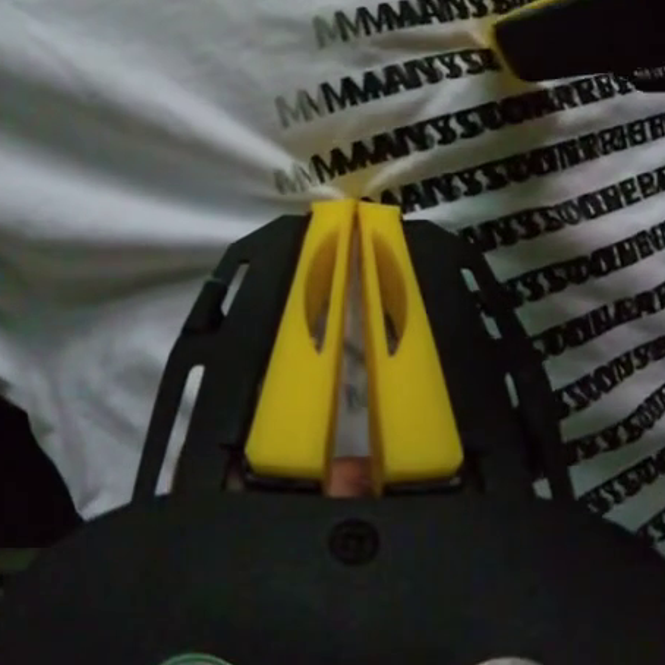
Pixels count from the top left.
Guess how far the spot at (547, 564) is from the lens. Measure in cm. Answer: 5.0 cm
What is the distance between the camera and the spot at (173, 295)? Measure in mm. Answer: 158 mm
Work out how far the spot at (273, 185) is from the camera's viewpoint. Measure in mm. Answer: 151 mm
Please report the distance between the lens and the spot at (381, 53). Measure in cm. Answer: 13.9 cm
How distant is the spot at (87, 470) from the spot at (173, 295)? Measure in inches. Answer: 4.0 in
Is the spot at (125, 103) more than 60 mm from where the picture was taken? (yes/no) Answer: yes
